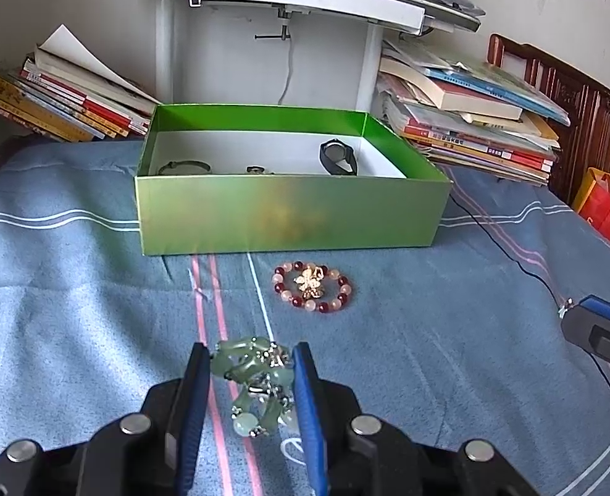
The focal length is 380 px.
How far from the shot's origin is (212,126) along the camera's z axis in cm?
43.7

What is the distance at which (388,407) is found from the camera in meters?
0.216

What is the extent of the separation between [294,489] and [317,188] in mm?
214

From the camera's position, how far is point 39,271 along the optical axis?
25.2 centimetres

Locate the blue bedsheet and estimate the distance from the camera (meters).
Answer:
(2, 335), 0.195 meters

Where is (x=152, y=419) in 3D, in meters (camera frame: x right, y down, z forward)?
(-0.033, 0.038, 0.073)

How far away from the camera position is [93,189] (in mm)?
365

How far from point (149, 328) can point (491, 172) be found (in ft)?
1.847

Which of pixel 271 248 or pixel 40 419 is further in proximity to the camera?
pixel 271 248

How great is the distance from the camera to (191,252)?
0.302 metres

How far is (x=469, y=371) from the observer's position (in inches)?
9.80

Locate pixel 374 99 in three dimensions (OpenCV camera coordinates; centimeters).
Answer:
(13.0, -26.2, 63.6)

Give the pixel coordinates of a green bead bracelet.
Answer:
[256, 387]

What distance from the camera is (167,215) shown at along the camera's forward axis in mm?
275

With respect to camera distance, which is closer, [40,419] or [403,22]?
[40,419]

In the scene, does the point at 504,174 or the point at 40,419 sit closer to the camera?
the point at 40,419

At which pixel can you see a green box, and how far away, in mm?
[286,220], 307 mm

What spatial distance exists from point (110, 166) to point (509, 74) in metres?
0.684

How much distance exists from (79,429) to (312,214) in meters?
0.232

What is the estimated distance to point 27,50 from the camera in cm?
45.4
